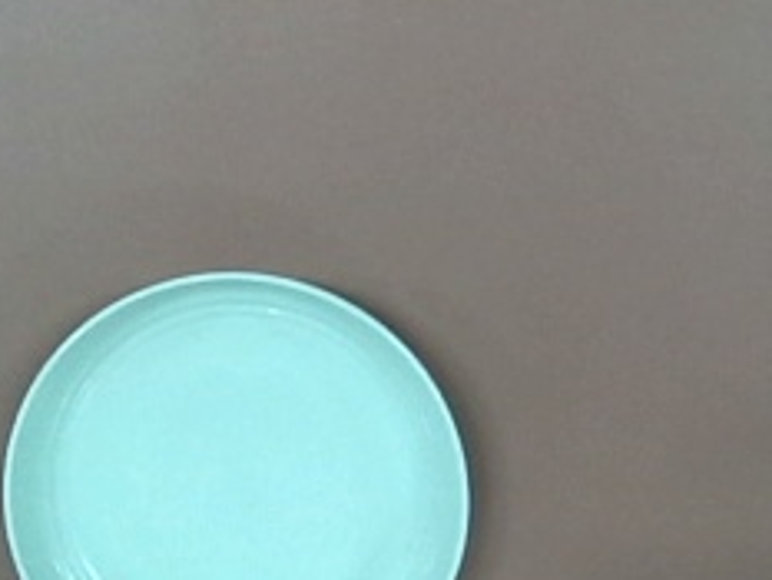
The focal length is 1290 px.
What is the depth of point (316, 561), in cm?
56.8
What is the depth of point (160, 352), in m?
0.557
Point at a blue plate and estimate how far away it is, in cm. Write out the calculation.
Location: (236, 472)
Endpoints: (4, 497), (468, 497)
Apparent span = 468 − 4 = 464 px
Actual span ≈ 20.0 cm
Distance = focal length × actual span ÷ apparent span = 1290 × 20.0 ÷ 464 = 55.6 cm
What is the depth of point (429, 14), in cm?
54.0
